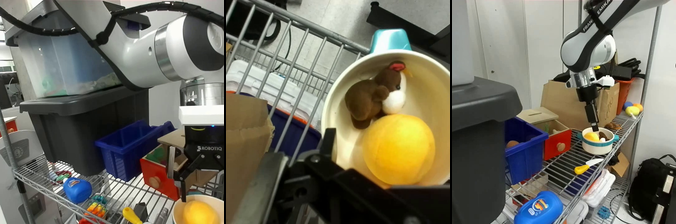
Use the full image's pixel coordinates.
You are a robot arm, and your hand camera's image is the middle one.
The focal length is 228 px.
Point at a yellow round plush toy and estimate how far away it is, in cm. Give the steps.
Pixel: (399, 153)
Edge pixels: (362, 150), (435, 148)
Size in pixels = √((435 - 362)² + (150 - 148)²) = 73 px
True size ≈ 6.3 cm
Depth = focal length · true size / size in pixels = 228 · 6.3 / 73 = 19.7 cm
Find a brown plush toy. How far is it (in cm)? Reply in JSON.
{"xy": [361, 99], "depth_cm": 19.8}
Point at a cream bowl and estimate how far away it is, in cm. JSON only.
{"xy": [439, 90], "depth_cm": 20.4}
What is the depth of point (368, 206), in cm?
7.9
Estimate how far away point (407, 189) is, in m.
0.097
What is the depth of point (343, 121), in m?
0.219
